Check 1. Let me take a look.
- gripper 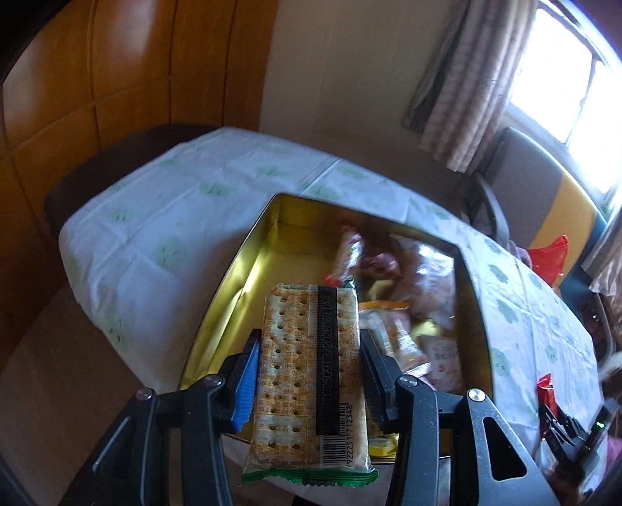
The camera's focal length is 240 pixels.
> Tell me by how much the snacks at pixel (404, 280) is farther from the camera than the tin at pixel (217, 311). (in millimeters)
49
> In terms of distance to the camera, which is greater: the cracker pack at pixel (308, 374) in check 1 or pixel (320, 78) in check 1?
pixel (320, 78) in check 1
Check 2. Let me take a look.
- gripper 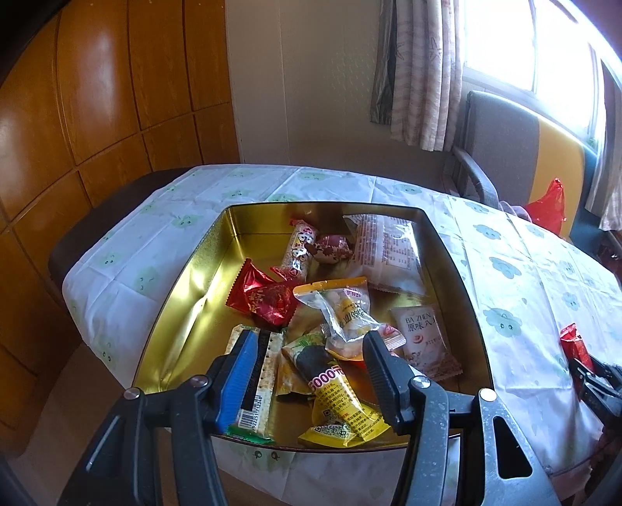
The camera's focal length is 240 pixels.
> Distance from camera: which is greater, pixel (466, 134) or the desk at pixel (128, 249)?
pixel (466, 134)
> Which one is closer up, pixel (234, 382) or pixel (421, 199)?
pixel (234, 382)
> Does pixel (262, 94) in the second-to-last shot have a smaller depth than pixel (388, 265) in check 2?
nope
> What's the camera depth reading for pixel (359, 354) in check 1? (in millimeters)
100
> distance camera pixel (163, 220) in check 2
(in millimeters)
413
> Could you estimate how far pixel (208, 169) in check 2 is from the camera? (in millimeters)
610
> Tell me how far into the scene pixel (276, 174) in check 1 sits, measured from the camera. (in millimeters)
428
